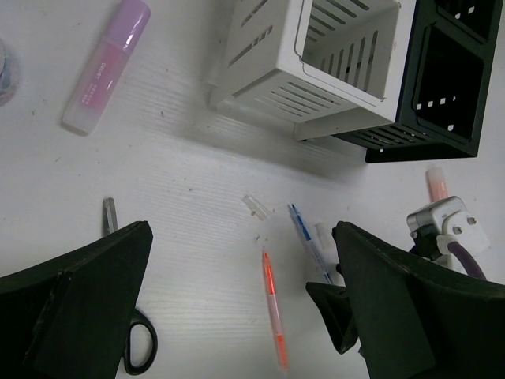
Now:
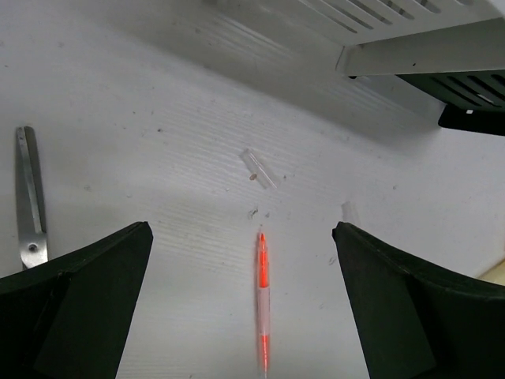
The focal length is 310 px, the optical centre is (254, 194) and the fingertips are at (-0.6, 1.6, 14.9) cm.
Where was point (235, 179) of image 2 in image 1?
[241, 216]
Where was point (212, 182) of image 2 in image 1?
[227, 220]
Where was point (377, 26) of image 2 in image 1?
[312, 112]
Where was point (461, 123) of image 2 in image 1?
[378, 158]
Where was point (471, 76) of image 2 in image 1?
[370, 131]
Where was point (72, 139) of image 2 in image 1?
[137, 202]
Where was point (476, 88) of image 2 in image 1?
[376, 136]
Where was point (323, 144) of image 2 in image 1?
[294, 185]
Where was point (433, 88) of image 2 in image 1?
[355, 140]
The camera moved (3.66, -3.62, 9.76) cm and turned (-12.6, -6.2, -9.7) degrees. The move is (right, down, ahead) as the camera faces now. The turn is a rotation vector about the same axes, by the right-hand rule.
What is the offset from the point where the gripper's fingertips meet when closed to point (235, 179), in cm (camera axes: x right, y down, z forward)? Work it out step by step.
Same point in image 1: (241, 216)
Lens distortion: small
Corrected for the turn = (241, 216) rotated by (12.6, 6.2, 9.7) degrees = (277, 148)
Parallax in x = 277 - 235 = 42 px
Pixels from centre = 277 - 254 = 23 px
Depth = (focal length * move right - pixels from centre * move ahead) / parallax = (310 * 3.66 - 23 * 9.76) / 42 = (1134.6 - 224.48) / 42 = 910.12 / 42 = 21.7 cm
Right of the camera = (x - centre x) * depth / focal length = (235 - 254) * 21.7 / 310 = -1.3 cm
Down from the camera = (y - centre y) * depth / focal length = (179 - 194) * 21.7 / 310 = -1.1 cm
Offset = (right, down, depth) - fingertips = (-1.3, -1.1, 21.7) - (-0.6, 1.6, 14.9) = (-0.7, -2.7, 6.8) cm
Would closing now pinch that exact spot? no
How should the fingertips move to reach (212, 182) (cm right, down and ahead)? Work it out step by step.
Same point in image 1: (227, 220)
Lens distortion: small
Corrected for the turn = (227, 220) rotated by (12.6, 6.2, 9.7) degrees = (262, 150)
Parallax in x = 262 - 212 = 50 px
Pixels from centre = 262 - 254 = 8 px
Depth = (focal length * move right - pixels from centre * move ahead) / parallax = (310 * 3.66 - 8 * 9.76) / 50 = (1134.6 - 78.08) / 50 = 1056.52 / 50 = 21.1 cm
Right of the camera = (x - centre x) * depth / focal length = (212 - 254) * 21.1 / 310 = -2.9 cm
Down from the camera = (y - centre y) * depth / focal length = (182 - 194) * 21.1 / 310 = -0.8 cm
Offset = (right, down, depth) - fingertips = (-2.9, -0.8, 21.1) - (-0.6, 1.6, 14.9) = (-2.3, -2.4, 6.2) cm
Would closing now pinch that exact spot? no
